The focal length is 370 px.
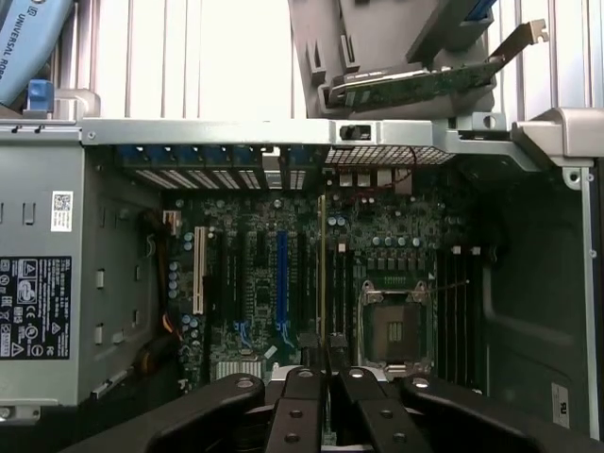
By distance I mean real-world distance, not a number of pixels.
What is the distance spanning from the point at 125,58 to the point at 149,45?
30 mm

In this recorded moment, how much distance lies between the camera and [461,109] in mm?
409

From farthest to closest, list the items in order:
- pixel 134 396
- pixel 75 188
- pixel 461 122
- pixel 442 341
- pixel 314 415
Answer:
pixel 461 122
pixel 442 341
pixel 134 396
pixel 75 188
pixel 314 415

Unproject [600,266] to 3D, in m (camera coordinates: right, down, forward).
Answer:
(0.194, 0.023, 0.237)

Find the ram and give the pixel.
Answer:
(321, 274)

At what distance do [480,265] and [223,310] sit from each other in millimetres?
268

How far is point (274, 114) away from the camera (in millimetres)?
405

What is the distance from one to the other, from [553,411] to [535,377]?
0.088 ft

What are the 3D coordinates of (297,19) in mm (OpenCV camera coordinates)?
(-4, -234, 407)

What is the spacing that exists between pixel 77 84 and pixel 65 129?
0.705 feet

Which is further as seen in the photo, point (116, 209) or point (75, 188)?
point (116, 209)

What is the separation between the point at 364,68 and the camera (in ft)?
1.325

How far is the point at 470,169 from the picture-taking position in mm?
315

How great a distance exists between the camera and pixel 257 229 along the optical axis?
0.381m

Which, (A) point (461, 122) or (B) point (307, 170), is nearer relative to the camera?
(B) point (307, 170)

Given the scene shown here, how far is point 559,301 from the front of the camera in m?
0.268

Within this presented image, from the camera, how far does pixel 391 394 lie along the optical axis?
100 millimetres

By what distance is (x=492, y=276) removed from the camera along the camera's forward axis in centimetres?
37.2
